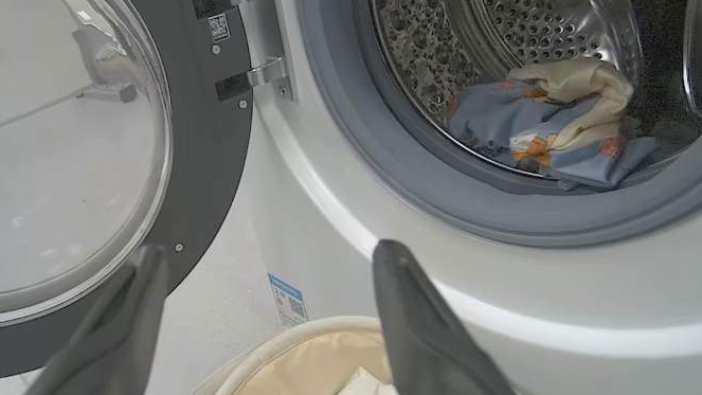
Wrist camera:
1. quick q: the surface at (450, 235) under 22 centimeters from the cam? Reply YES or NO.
NO
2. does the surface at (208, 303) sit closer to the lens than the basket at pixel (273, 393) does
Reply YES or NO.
NO
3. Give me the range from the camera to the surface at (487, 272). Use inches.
18.3 inches
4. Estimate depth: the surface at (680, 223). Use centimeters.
34.6 centimeters
